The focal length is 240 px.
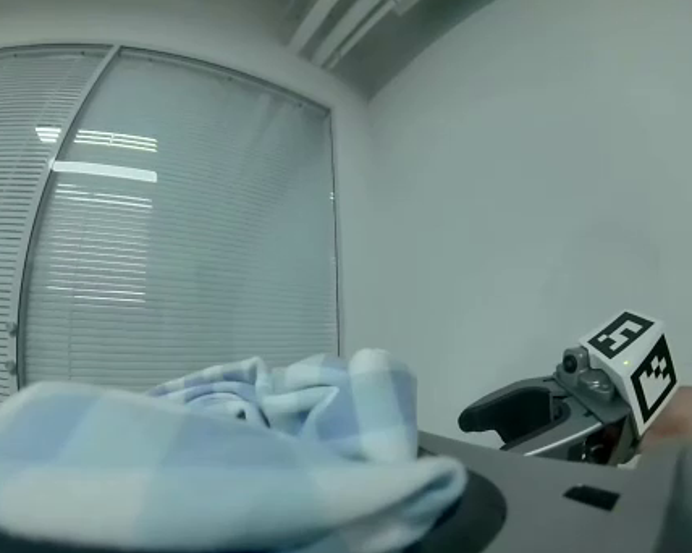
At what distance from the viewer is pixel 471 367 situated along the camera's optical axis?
776mm

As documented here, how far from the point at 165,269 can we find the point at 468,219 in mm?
1052

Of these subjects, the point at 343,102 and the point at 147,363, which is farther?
the point at 343,102

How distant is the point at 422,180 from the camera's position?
1076 millimetres

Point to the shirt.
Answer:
(167, 461)

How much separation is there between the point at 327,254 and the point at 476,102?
0.937 meters

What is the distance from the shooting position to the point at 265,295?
0.801 m

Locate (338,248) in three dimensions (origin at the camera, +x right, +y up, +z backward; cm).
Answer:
(-3.0, 12.0, -103.2)

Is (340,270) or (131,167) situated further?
(340,270)

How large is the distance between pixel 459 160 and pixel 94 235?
1318mm

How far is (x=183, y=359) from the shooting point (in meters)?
0.591

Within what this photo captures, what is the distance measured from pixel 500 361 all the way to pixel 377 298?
0.564 metres

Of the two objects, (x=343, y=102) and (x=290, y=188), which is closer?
(x=290, y=188)

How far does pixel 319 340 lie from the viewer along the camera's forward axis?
89.7 centimetres

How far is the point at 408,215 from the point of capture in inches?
43.59

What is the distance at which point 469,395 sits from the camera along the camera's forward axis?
754 mm

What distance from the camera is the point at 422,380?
89.6cm

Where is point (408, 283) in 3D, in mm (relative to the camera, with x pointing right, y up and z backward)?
(267, -29, -1042)
